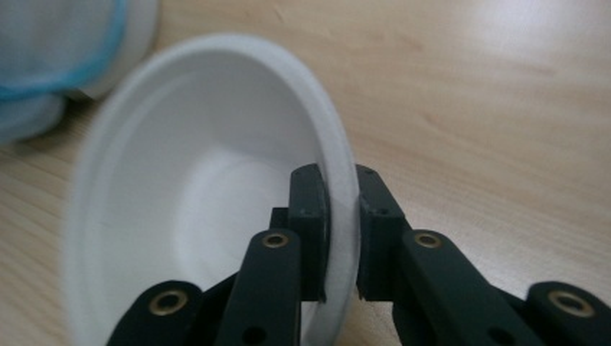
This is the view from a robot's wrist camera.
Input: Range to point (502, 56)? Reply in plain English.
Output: Seen from the camera, point (502, 56) lies at a depth of 0.181 meters.
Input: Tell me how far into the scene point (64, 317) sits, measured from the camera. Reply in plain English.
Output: In this image, the depth of point (64, 317) is roughly 0.152 meters.
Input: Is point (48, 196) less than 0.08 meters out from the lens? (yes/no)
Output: No
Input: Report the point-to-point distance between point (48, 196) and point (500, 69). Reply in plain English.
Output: The straight-line distance between point (48, 196) and point (500, 69) is 0.276 meters.
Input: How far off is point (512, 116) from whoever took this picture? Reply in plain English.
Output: In camera coordinates, point (512, 116) has a depth of 0.163 meters.
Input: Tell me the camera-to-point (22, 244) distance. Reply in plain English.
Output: The estimated depth of point (22, 244) from the camera is 0.174 meters.
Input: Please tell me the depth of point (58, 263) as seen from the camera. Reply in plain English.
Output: Point (58, 263) is at a depth of 0.165 meters.
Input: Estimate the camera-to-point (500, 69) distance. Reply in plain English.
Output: Relative to the camera, point (500, 69) sits at a depth of 0.177 meters.
